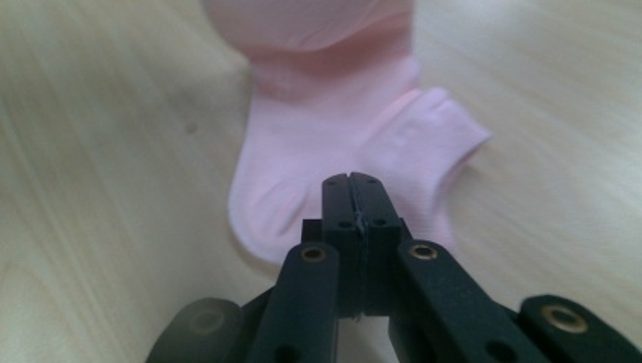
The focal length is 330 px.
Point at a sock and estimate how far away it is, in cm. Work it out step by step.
Pixel: (344, 115)
Edges: (247, 131), (460, 110)
Size in pixels = sqrt((460 - 247)^2 + (131 - 110)^2) = 214 px
Physical size ≈ 8.6 cm
Distance from the camera = focal length * physical size / size in pixels = 330 * 8.6 / 214 = 13.3 cm
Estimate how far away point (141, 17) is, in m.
0.21
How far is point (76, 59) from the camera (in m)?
0.19
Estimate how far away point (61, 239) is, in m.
0.12
